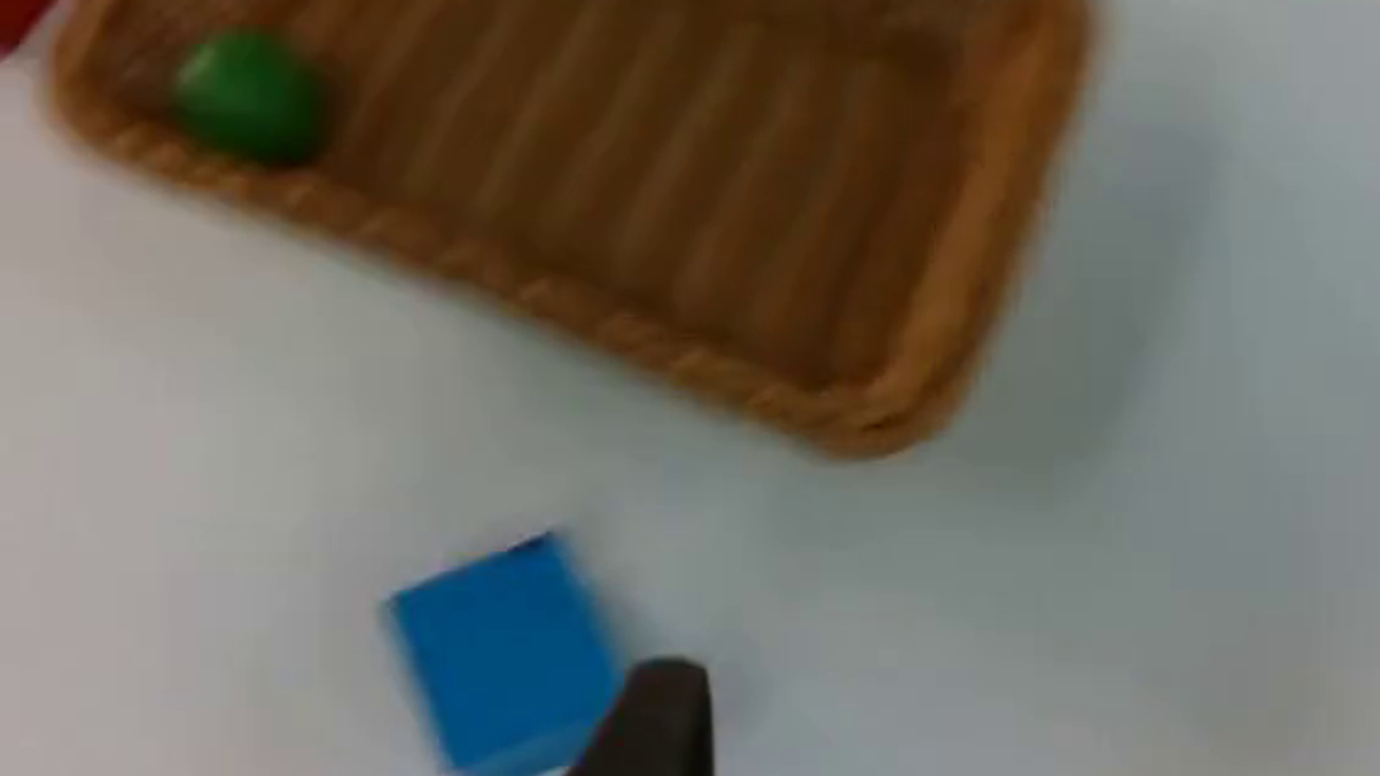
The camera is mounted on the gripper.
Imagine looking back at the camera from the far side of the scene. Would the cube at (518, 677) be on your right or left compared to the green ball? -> left
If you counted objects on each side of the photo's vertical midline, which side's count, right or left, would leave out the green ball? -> right
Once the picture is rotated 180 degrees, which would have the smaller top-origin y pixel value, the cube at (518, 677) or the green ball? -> the cube
